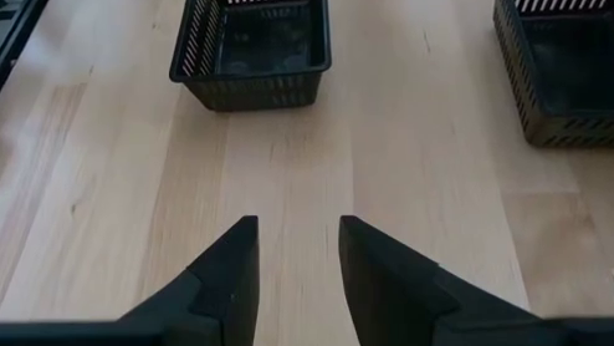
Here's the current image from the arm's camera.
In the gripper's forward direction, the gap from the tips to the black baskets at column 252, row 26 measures 11.4 inches.
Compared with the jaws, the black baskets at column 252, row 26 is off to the left.
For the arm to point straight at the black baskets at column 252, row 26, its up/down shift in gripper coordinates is 1.9 inches up.
